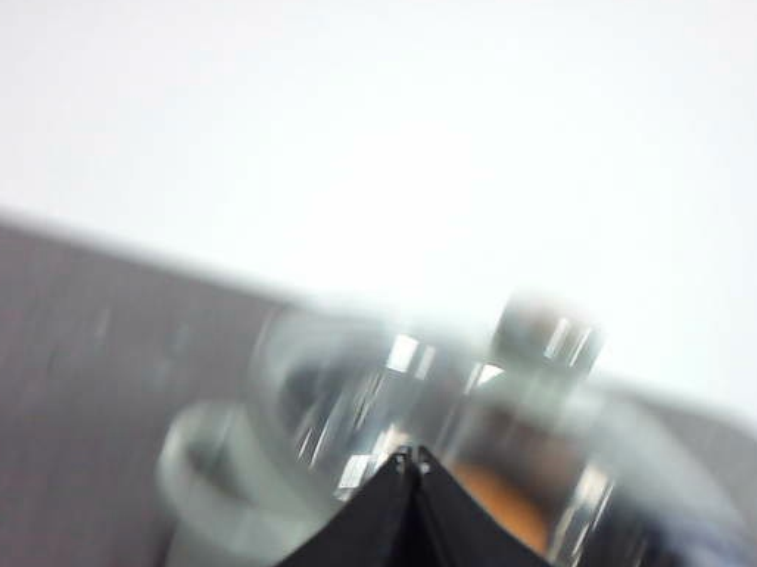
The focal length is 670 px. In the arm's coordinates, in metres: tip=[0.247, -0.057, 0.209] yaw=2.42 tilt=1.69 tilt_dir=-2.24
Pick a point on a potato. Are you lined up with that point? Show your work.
Potato: pixel (507, 507)
Where the gripper would land if lowered straight down: below the picture
Offset right in the picture ~ 0.085 m
Offset up in the picture ~ 0.189 m
Picture right, in the arm's axes = (cos(yaw), sin(yaw)) = (cos(2.42), sin(2.42)) = (-0.751, 0.661)
Picture up, in the arm's axes = (-sin(yaw), cos(yaw)) = (-0.661, -0.751)
Move = offset right * picture right + offset up * picture up = 0.085 * (-0.751, 0.661) + 0.189 * (-0.661, -0.751) = (-0.189, -0.086) m
Goal = tip + move = (0.247, -0.057) + (-0.189, -0.086) = (0.058, -0.143) m
Length of the move = sqrt((-0.189)**2 + (-0.086)**2) = 0.208 m
Lined up (within 0.02 m)? 0.208 >= 0.02, so no
